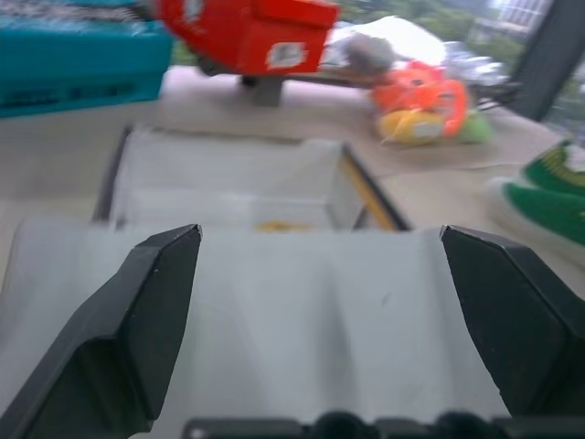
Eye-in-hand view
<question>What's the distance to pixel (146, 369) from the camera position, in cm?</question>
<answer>6.6 centimeters</answer>
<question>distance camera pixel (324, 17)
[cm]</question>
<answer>41.6 centimeters</answer>
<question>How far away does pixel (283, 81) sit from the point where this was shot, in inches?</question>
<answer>19.0 inches</answer>
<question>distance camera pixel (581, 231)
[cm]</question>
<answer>34.5 centimeters</answer>
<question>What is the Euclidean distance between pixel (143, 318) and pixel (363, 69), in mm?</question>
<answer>508 millimeters</answer>
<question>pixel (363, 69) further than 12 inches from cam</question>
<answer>yes</answer>
